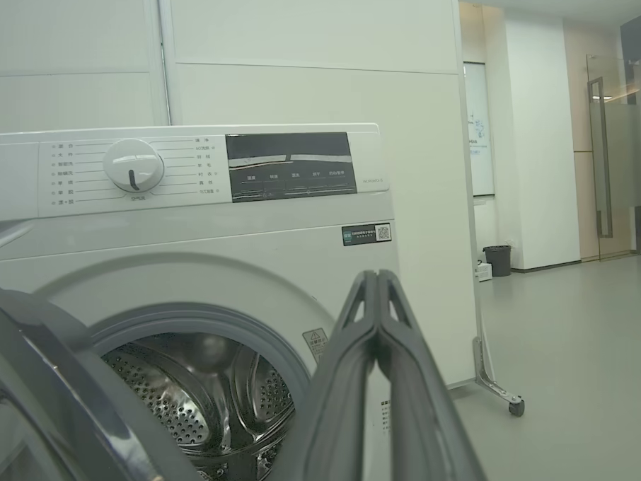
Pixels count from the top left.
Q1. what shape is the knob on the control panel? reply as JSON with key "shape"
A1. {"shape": "round"}

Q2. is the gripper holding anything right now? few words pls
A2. nothing, jaws are empty

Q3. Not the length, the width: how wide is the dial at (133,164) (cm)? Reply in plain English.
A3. The dial at (133,164): about 5.1 cm.

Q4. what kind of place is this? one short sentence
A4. It's an indoor room with a smooth grey-green floor and pale walls.

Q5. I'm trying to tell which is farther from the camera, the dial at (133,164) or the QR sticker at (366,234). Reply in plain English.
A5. The QR sticker is further away.

